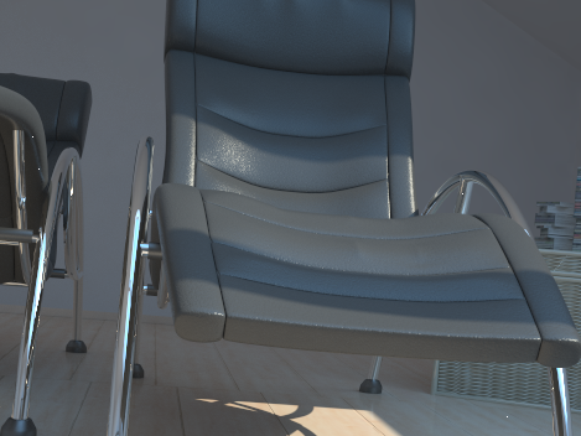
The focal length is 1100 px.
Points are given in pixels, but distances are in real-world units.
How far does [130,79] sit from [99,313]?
46.3 inches

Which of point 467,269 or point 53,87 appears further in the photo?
point 53,87

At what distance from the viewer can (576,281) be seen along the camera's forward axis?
135 inches

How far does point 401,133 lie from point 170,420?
1.03 metres

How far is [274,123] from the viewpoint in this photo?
10.1ft

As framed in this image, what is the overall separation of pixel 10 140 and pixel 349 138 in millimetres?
978

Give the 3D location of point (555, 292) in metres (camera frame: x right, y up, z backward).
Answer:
(0.44, -0.12, -1.78)

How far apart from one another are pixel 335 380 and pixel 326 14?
49.5 inches

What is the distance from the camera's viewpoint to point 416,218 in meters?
2.11

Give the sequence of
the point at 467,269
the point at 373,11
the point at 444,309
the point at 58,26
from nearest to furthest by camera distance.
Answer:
1. the point at 444,309
2. the point at 467,269
3. the point at 373,11
4. the point at 58,26

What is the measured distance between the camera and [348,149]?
3.04m

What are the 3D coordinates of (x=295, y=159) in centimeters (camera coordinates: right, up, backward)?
(1, 16, -301)

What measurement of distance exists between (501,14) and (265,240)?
13.9ft

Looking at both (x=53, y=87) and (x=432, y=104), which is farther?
(x=432, y=104)

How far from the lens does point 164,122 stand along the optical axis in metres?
5.59

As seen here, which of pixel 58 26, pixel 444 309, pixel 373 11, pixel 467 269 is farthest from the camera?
pixel 58 26

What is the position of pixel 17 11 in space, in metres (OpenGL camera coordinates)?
(-1.32, 1.00, -5.51)

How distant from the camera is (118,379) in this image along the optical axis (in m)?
1.79

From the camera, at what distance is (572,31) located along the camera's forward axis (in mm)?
5429

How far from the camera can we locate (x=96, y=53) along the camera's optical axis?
219 inches

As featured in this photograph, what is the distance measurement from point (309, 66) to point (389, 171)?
0.46m

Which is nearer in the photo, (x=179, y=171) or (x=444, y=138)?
(x=179, y=171)

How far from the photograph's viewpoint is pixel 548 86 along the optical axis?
230 inches
